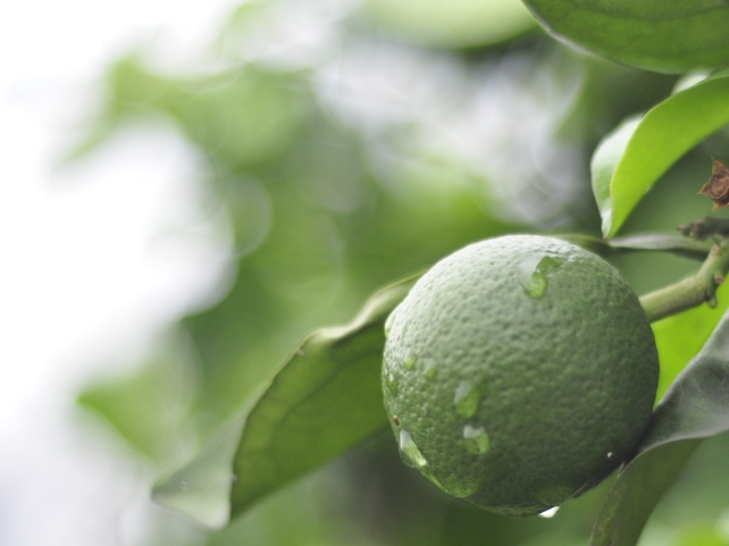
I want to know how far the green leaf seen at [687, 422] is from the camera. 0.17m
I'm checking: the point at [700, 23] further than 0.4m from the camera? no
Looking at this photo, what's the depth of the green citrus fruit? 0.18m
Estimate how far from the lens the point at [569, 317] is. 0.18m
